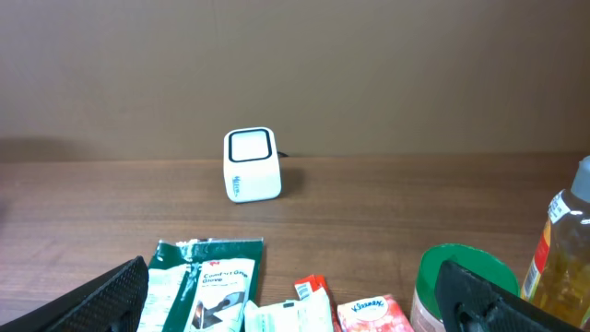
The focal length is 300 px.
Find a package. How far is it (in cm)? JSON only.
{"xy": [373, 314], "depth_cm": 25.7}
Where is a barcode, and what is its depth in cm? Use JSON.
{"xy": [306, 285], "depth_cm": 32.2}
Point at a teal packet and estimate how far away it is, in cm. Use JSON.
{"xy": [204, 270], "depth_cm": 34.2}
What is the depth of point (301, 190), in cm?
51.2
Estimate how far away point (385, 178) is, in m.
0.528
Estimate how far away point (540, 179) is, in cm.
48.7
